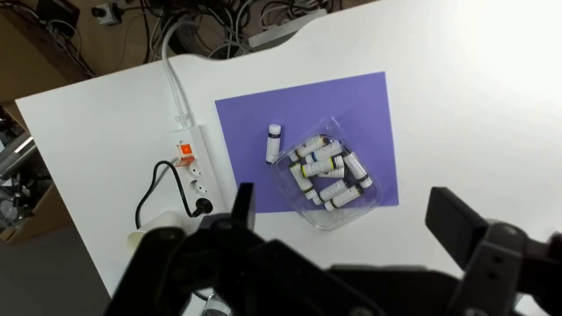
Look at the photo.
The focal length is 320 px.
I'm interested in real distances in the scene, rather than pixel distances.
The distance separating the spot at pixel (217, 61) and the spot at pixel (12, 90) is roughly 1139 mm.
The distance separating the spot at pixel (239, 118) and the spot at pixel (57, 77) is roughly 1296 mm.
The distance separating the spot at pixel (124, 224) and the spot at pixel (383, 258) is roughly 633 mm.
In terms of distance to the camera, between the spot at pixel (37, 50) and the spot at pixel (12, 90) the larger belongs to the spot at pixel (37, 50).
